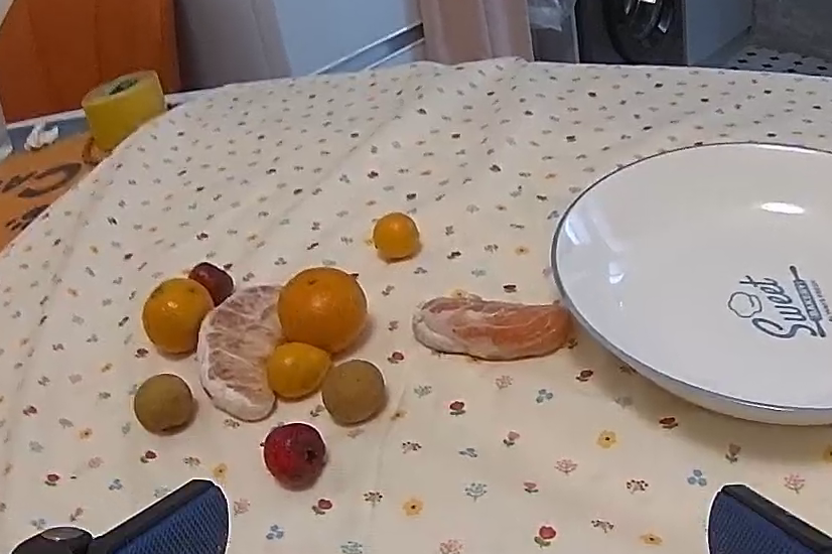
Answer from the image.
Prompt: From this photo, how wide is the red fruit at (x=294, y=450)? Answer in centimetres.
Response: 2.6 centimetres

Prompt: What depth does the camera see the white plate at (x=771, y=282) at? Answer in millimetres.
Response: 347 millimetres

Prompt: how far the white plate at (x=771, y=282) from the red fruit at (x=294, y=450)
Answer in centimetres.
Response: 23.5 centimetres

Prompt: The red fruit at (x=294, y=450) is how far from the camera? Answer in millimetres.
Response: 284 millimetres

